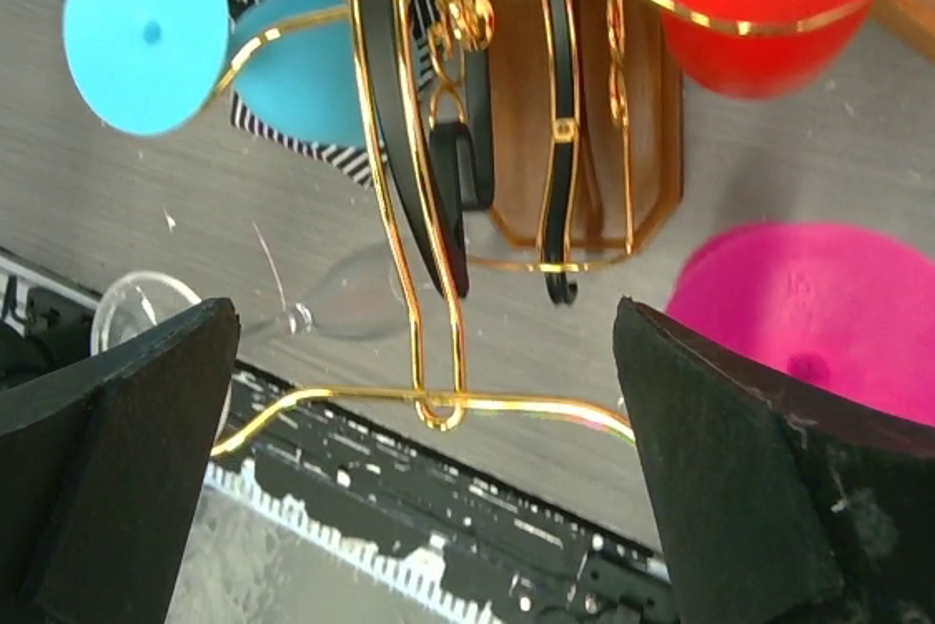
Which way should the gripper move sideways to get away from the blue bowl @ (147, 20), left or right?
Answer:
right
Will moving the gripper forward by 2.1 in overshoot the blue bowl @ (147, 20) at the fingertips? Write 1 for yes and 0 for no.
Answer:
0
